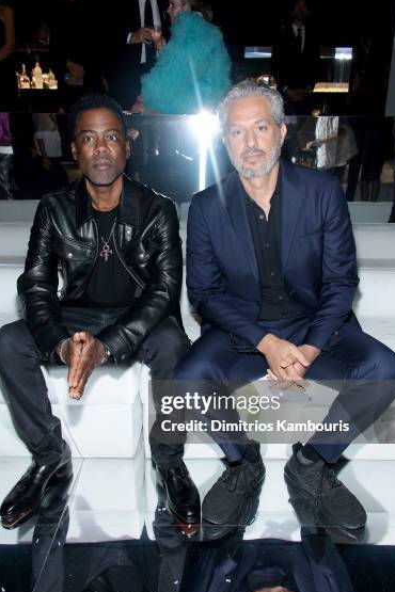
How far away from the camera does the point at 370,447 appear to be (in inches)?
81.3

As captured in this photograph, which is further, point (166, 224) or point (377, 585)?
point (166, 224)

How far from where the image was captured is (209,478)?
2020 millimetres

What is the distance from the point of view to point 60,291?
2.21 metres

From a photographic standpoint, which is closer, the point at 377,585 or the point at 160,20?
the point at 377,585

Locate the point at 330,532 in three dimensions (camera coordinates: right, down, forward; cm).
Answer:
(41, 72, 176)

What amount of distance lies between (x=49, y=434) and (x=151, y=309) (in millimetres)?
530

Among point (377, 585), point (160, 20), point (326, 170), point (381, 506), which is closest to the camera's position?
point (377, 585)

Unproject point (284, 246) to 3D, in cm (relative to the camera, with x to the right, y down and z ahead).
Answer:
(29, -16, 191)

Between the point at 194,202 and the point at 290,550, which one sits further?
the point at 194,202

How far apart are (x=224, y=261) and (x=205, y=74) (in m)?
1.44

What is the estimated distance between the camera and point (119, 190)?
2115mm

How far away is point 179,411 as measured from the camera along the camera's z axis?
1.90m

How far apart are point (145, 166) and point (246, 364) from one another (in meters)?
1.26

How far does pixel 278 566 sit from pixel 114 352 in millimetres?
806

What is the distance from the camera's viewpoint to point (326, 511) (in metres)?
1.83

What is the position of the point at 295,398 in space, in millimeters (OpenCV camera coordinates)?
(341, 358, 2025)

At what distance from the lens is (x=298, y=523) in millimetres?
1810

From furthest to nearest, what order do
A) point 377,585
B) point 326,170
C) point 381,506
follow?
point 326,170, point 381,506, point 377,585

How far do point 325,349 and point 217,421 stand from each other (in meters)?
0.43

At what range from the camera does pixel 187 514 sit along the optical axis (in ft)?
5.90

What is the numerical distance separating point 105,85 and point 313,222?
2.55 metres

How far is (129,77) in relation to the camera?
3.82 m
